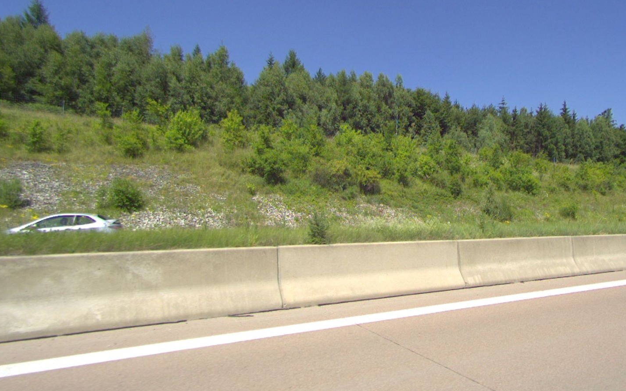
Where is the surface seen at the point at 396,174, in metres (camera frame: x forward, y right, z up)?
(42.58, 8.39, 1.99)

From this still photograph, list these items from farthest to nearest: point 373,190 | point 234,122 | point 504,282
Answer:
point 234,122, point 373,190, point 504,282

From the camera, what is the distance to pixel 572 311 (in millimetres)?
5699

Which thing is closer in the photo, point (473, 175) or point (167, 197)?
point (167, 197)

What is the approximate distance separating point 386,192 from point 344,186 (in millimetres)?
4322

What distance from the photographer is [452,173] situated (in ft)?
146

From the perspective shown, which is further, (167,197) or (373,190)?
(373,190)

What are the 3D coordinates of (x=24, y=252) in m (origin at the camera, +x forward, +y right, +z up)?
(5.09, -3.22, -0.62)

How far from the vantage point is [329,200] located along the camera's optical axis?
3625cm

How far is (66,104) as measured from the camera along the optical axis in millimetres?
50878

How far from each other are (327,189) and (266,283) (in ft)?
105

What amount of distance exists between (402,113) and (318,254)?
73618 millimetres

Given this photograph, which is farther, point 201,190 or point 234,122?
point 234,122

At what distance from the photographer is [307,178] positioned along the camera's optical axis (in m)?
38.1

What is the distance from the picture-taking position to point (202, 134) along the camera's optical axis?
138 feet

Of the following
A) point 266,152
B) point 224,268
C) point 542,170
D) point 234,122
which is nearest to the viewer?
point 224,268

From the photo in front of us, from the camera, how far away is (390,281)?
22.6 feet

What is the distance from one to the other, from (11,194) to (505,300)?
27.8 meters

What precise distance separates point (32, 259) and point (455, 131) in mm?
77251

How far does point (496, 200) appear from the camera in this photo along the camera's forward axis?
4193cm

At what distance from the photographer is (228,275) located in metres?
5.84

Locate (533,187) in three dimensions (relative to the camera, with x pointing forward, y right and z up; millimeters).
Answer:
(50592, 26741, 965)

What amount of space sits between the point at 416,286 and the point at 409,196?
34693mm
